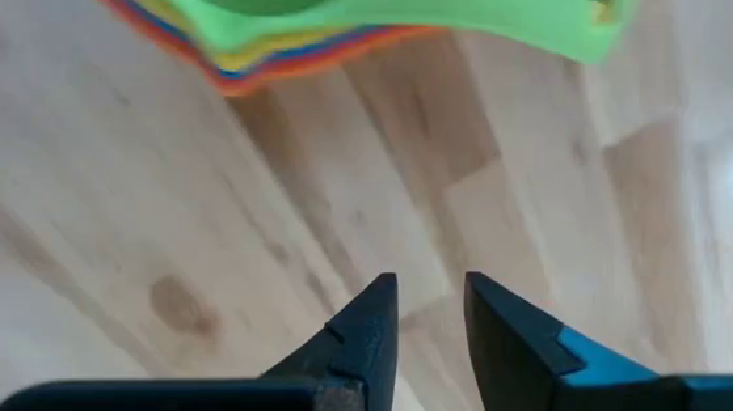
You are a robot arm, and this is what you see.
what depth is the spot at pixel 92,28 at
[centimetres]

The spot at pixel 92,28 sits about 14.7 cm away.

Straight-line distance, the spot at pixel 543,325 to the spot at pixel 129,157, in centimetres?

That's roughly 15.3 cm.

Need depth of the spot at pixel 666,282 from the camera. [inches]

Roughly 8.5 in from the viewpoint.

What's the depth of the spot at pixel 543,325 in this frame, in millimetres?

It's 72 mm away.

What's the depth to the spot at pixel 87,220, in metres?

I'd estimate 0.168 m.

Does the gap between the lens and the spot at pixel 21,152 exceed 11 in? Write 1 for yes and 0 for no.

0

